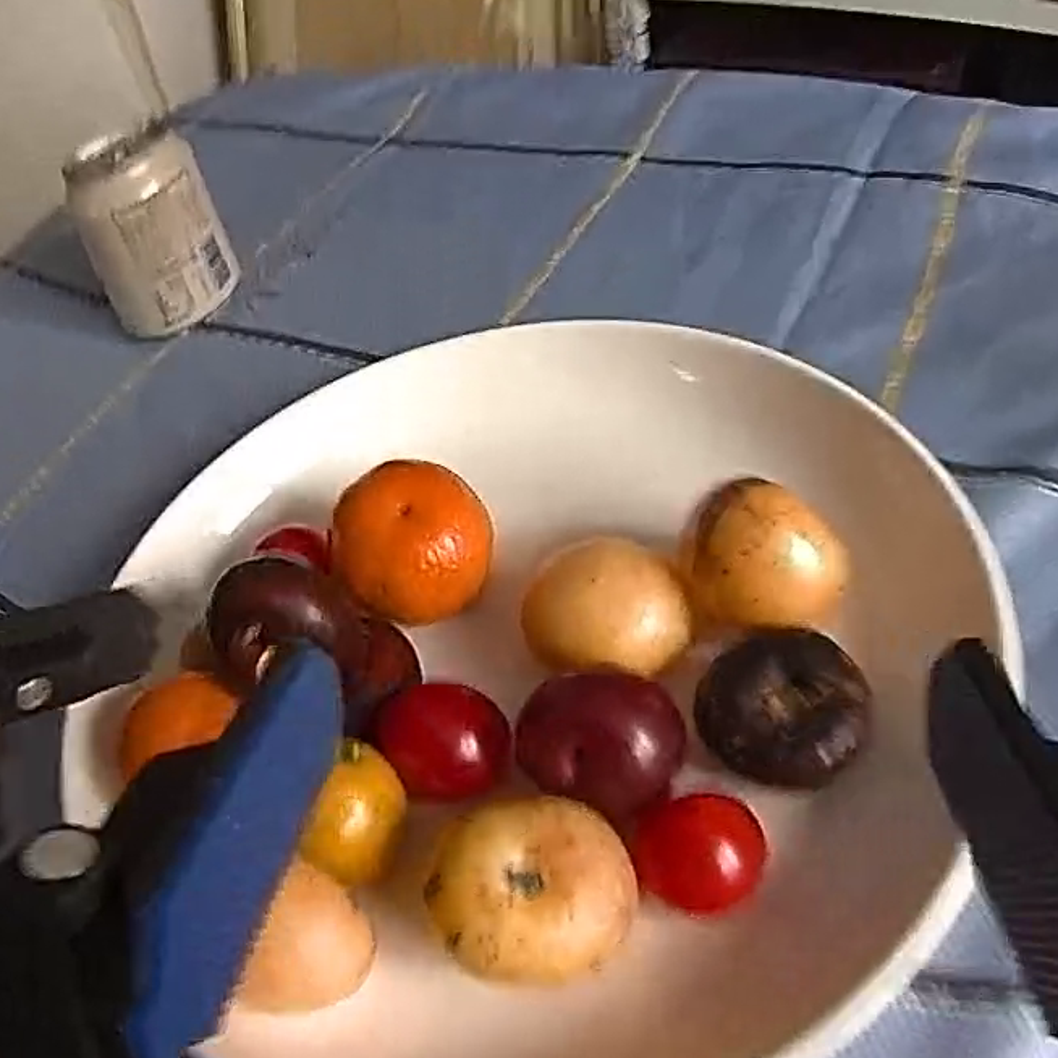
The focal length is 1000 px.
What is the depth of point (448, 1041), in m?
0.192
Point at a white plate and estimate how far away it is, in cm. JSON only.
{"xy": [576, 429], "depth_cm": 32.9}
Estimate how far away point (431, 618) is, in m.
0.270
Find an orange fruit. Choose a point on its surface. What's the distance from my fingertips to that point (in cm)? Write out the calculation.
Where the fingertips would meet: at (637, 677), depth ≈ 12.9 cm
Orange fruit: at (405, 533), depth ≈ 26.3 cm
Forward = object depth - fingertip depth = 26.3 - 12.9 = 13.4 cm
Right of the fingertips ≈ -6.2 cm
Down from the fingertips ≈ -0.1 cm
Total distance = √(forward² + right² + down²) = √(13.4² + (-6.2)² + (-0.1)²) = 14.8 cm
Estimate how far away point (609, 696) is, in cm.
21.9
